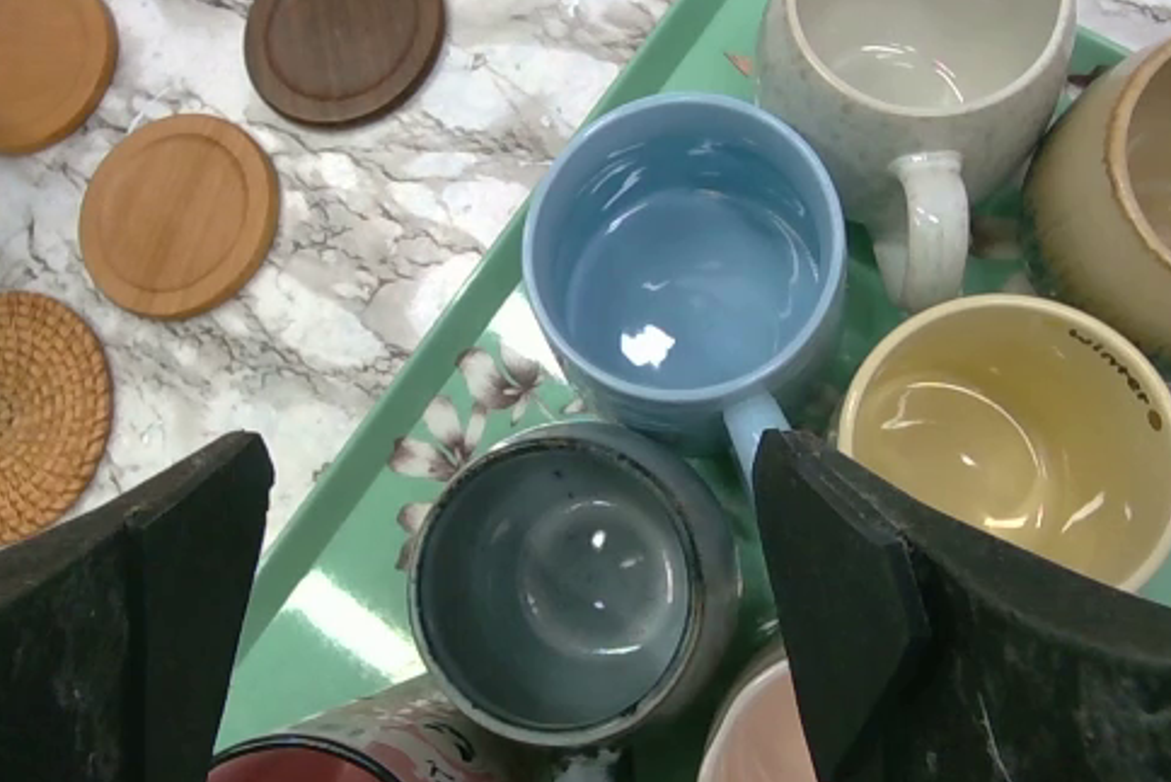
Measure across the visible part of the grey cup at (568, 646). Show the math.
Physical span ~ 8.1 cm
Opposite edges: (413, 585), (694, 696)
Span in the image = sqrt((694 - 413)**2 + (696 - 585)**2) = 302 px
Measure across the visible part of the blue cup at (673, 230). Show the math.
Physical span ~ 9.2 cm
Opposite edges: (617, 110), (752, 395)
Span in the image = sqrt((752 - 617)**2 + (395 - 110)**2) = 315 px
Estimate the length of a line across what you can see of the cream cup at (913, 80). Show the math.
Physical span ~ 8.9 cm
Opposite edges: (768, 4), (1034, 144)
Span in the image = sqrt((1034 - 768)**2 + (144 - 4)**2) = 301 px
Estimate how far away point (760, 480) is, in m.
0.148
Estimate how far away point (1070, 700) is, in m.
0.063
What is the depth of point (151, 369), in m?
0.391
